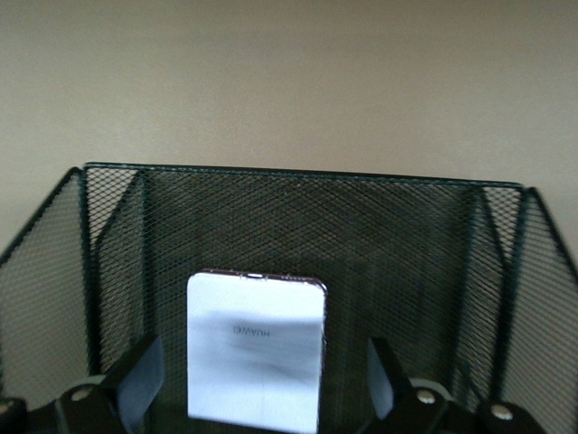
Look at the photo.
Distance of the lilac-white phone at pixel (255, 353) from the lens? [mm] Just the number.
188
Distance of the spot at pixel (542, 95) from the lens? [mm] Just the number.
235
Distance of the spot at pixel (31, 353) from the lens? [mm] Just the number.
164
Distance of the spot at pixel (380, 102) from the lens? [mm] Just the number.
243
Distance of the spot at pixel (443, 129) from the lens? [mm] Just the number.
242
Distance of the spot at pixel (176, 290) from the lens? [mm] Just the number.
270
